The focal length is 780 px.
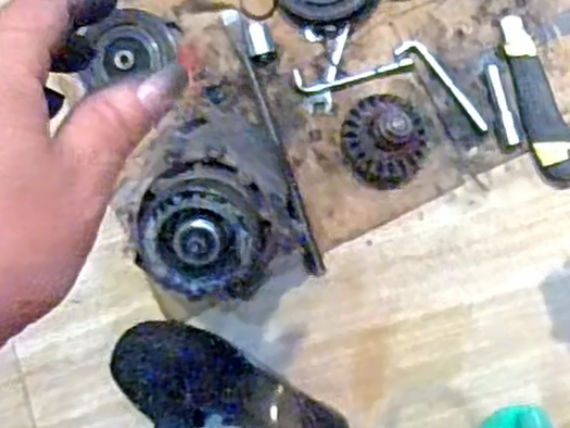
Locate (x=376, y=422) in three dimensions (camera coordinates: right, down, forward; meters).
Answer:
(0.088, 0.198, 0.768)

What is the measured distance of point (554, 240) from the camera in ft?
2.345

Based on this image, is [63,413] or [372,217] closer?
[372,217]

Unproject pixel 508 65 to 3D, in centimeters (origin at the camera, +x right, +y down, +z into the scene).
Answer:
(20.8, -13.8, 70.5)

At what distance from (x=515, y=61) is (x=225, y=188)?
0.981ft

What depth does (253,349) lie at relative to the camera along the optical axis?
2.573 ft

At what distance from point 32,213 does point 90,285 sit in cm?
57.9

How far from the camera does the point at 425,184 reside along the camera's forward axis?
2.423 feet

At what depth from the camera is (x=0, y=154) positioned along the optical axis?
0.229 m

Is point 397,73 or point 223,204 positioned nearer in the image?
point 223,204

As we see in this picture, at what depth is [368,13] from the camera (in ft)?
2.437

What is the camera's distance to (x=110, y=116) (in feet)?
0.858

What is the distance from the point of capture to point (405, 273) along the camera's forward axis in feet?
2.454

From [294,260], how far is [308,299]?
1.58 inches

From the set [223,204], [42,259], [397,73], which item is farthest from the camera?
[397,73]

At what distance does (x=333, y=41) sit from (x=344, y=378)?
32.5 cm

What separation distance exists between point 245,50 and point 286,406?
0.336 meters

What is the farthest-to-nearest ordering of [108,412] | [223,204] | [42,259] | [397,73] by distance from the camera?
1. [108,412]
2. [397,73]
3. [223,204]
4. [42,259]

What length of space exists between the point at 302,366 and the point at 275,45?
313 mm

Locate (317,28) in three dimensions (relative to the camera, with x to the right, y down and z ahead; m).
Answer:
(0.031, -0.181, 0.758)

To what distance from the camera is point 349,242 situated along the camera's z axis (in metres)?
0.762

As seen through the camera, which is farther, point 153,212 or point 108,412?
point 108,412

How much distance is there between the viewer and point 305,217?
30.23 inches
